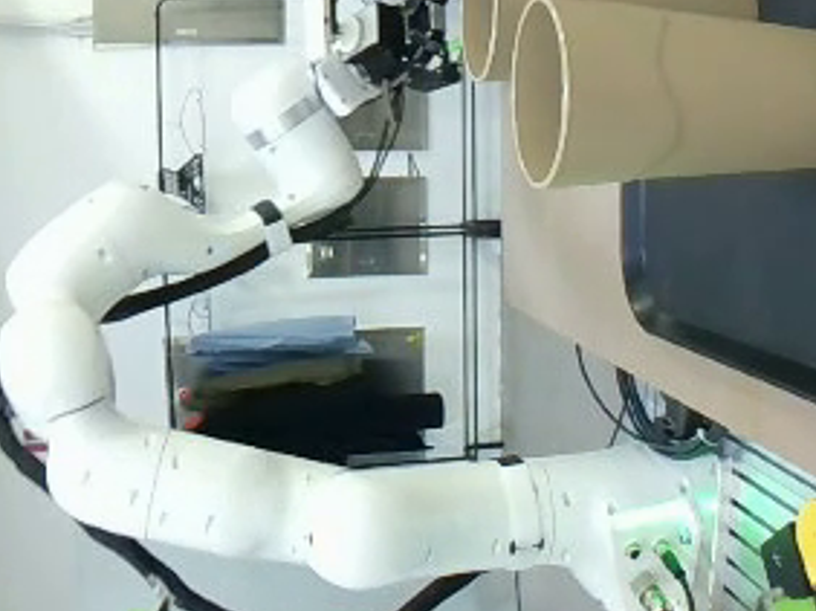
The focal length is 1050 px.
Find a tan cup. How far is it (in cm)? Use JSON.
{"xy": [629, 91], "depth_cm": 42.4}
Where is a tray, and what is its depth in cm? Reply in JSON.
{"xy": [782, 293], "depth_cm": 55.9}
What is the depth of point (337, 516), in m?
0.92
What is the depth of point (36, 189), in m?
4.04
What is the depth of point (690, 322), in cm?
68.1
